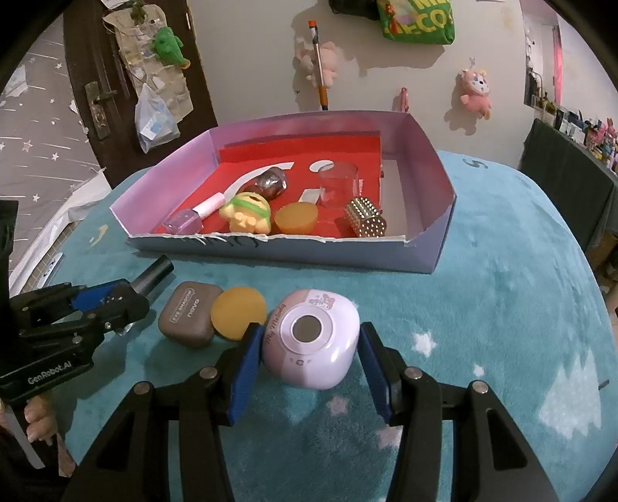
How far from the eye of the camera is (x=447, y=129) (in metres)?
0.905

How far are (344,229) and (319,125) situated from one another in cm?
18.8

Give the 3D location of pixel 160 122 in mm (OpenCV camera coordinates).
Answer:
(-606, -589, 680)

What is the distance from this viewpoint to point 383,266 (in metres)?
0.164

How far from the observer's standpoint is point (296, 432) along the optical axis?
0.106m

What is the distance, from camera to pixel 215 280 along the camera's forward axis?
18.6cm

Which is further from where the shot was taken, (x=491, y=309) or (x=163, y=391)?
(x=491, y=309)

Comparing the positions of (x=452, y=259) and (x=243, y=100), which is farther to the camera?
(x=243, y=100)

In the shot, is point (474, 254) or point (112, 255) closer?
point (474, 254)

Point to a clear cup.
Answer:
(340, 182)

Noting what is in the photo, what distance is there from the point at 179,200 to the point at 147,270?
0.165 meters

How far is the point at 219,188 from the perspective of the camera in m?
0.296

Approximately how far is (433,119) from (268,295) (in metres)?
1.240

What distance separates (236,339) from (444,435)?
13.5 cm

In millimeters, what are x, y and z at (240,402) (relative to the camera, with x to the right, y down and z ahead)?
(-25, 49, 73)

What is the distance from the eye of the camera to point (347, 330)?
106mm

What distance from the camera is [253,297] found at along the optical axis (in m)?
0.149

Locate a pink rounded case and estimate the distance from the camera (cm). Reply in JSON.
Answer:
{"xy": [309, 340], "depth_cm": 10.4}

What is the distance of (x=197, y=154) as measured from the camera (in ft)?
1.006
